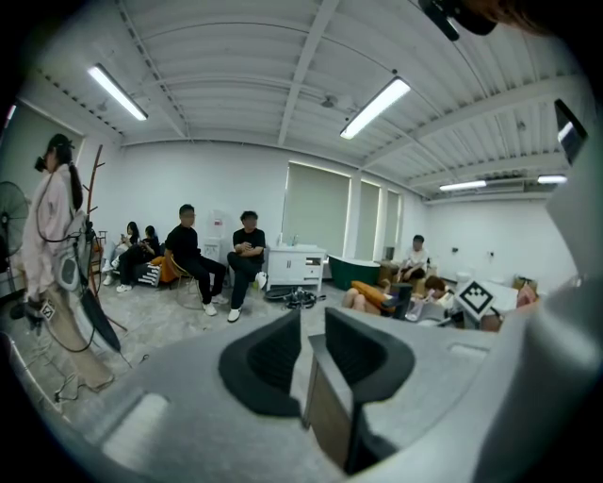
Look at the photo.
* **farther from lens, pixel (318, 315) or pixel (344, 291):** Pixel (344, 291).
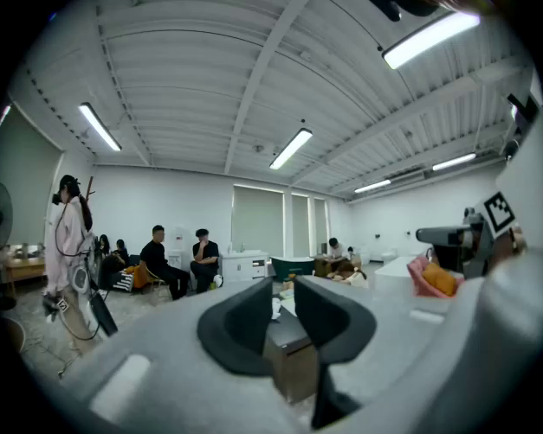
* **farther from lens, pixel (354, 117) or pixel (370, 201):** Pixel (370, 201).
